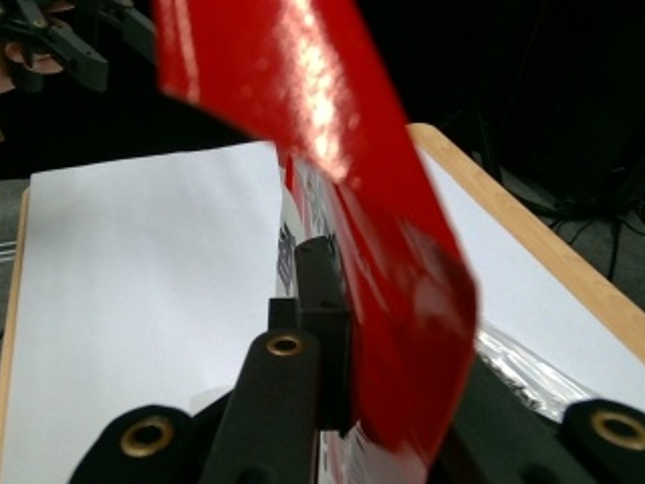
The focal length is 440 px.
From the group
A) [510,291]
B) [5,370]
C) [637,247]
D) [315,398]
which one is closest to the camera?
[315,398]

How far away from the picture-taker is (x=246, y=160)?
22.40 inches

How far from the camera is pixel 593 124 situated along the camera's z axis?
1440 millimetres

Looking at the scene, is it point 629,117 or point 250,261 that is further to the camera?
point 629,117

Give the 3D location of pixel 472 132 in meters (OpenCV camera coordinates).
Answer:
(0.529, -0.390, 1.589)

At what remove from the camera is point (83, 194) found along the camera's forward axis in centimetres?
48.9

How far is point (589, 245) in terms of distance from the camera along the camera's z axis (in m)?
1.566

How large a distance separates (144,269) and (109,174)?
0.174m

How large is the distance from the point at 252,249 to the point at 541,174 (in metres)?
1.492

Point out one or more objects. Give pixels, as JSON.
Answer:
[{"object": "red film", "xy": [341, 190]}]

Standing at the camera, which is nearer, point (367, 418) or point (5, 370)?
point (367, 418)

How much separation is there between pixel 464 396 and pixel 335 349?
0.026 m

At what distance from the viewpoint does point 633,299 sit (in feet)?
4.595

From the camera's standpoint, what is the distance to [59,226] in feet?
1.472

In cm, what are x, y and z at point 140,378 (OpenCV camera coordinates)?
(-14.5, 10.8, 33.8)

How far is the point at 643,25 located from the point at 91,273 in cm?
147.2

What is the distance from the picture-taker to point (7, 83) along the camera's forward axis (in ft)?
1.160

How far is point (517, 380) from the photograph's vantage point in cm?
35.6
